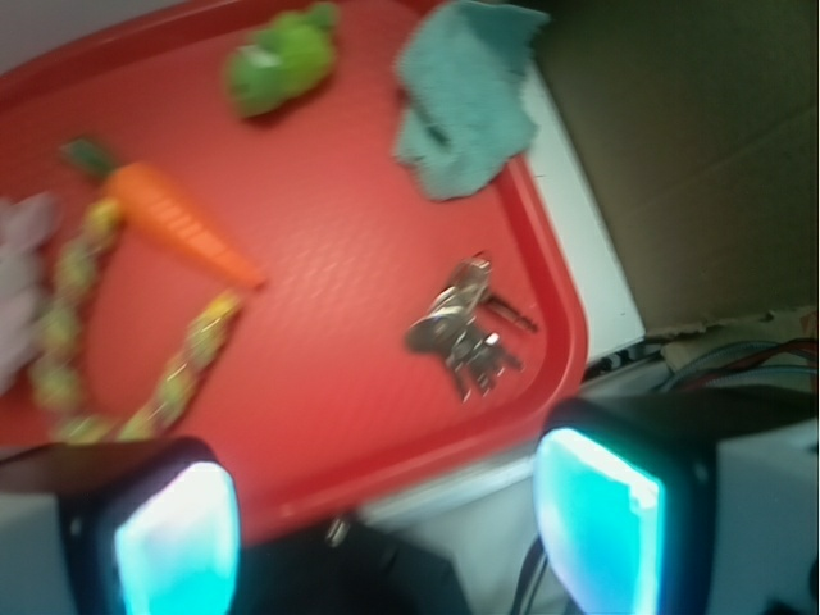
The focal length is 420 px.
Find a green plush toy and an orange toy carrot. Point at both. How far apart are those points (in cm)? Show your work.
Green plush toy: pixel (288, 57), depth ≈ 21.4 cm
Orange toy carrot: pixel (158, 208), depth ≈ 21.1 cm
Gap across the image ≈ 10.3 cm
Depth gap = 21.4 − 21.1 = 0.3 cm
Total distance = √(gap across the image² + depth gap²) = √(10.3² + 0.3²) = 10.3 cm
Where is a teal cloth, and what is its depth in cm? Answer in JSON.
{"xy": [463, 63], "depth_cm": 22.3}
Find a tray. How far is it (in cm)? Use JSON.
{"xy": [323, 417], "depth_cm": 22.1}
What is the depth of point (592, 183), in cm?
24.6
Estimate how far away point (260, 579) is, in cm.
19.5
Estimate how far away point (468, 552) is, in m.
0.218
